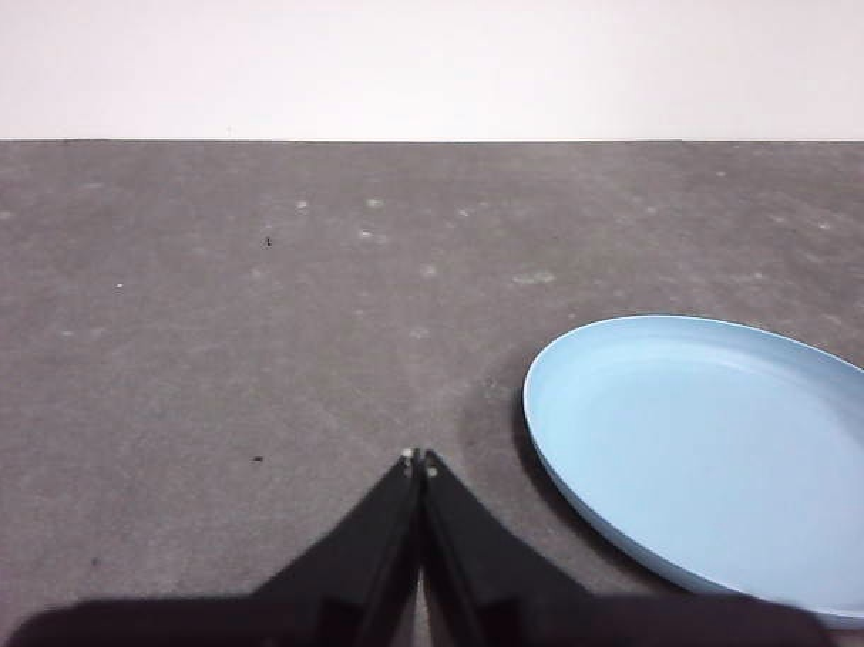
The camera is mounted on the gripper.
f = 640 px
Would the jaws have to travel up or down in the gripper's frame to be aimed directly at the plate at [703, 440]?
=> down
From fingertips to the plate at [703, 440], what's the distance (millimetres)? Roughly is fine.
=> 237 millimetres
